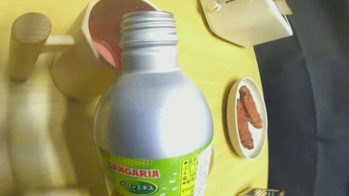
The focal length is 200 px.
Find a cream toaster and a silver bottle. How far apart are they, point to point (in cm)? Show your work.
Cream toaster: at (245, 12), depth: about 33.3 cm
Silver bottle: at (153, 115), depth: about 8.0 cm
Offset in the image plane: about 32.5 cm
Depth offset = 33.3 - 8.0 = 25.3 cm
Straight-line distance = sqrt(offset in the image plane^2 + depth offset^2) = sqrt(32.5^2 + 25.3^2) = 41.2 cm
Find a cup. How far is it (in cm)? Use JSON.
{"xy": [95, 49], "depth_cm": 13.3}
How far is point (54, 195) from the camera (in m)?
0.20
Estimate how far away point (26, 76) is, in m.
0.18
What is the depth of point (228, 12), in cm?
35.4
